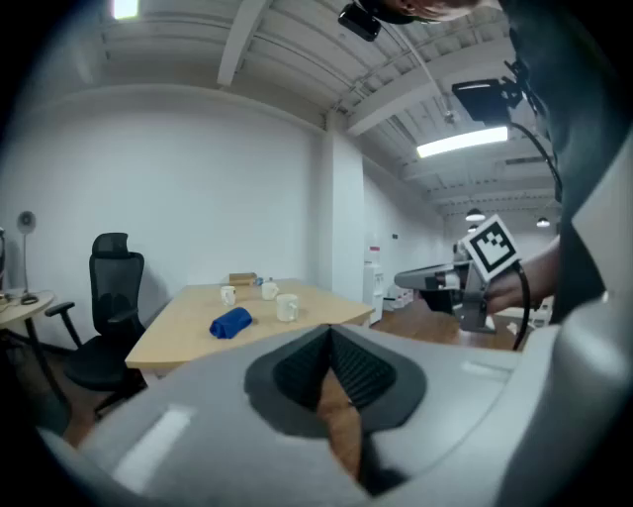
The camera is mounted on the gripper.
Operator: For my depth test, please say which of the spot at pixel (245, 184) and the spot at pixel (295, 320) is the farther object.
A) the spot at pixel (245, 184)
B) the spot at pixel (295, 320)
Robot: A) the spot at pixel (245, 184)
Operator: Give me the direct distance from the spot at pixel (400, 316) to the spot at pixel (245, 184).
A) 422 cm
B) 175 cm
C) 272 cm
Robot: C) 272 cm
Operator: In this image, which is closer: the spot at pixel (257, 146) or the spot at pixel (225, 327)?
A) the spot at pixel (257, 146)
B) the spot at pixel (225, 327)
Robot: B) the spot at pixel (225, 327)
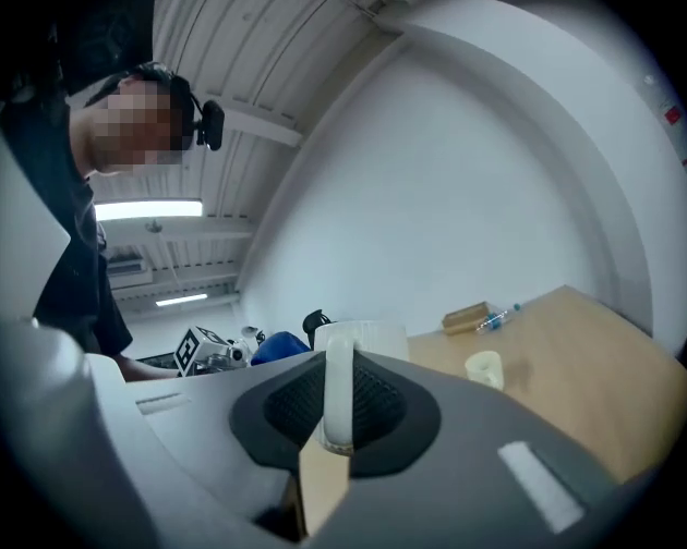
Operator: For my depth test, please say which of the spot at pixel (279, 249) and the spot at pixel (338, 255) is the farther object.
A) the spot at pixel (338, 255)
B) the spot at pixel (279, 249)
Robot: B) the spot at pixel (279, 249)
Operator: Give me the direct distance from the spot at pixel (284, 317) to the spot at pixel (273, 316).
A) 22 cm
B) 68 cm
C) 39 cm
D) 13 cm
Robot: C) 39 cm
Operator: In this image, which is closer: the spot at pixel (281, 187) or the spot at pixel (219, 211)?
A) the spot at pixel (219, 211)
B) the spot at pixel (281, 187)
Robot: B) the spot at pixel (281, 187)
